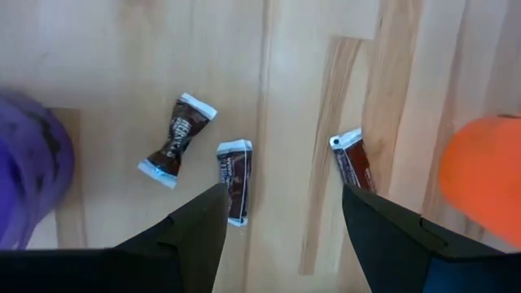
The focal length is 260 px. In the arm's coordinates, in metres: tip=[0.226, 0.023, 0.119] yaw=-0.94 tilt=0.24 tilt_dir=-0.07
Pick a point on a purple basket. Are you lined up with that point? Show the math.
Purple basket: pixel (37, 155)
Spot straight below the gripper: (253, 147)
Gap right in the picture ≈ -0.136 m
Gap up in the picture ≈ 0.007 m, ignoring height (the point only appears below the landing spot because of the viewpoint)
Picture right, in the arm's axes = (cos(yaw), sin(yaw)) = (cos(-0.94), sin(-0.94)) = (0.590, -0.808)
Picture up, in the arm's axes = (-sin(yaw), cos(yaw)) = (0.808, 0.590)
Move = gap right * picture right + gap up * picture up = -0.136 * (0.590, -0.808) + 0.007 * (0.808, 0.590) = (-0.075, 0.114) m
Goal = tip + move = (0.226, 0.023) + (-0.075, 0.114) = (0.151, 0.137) m
Distance to move = sqrt((-0.075)^2 + 0.114^2) = 0.136 m
Lined up (within 0.02 m)? 0.136 >= 0.02, so no
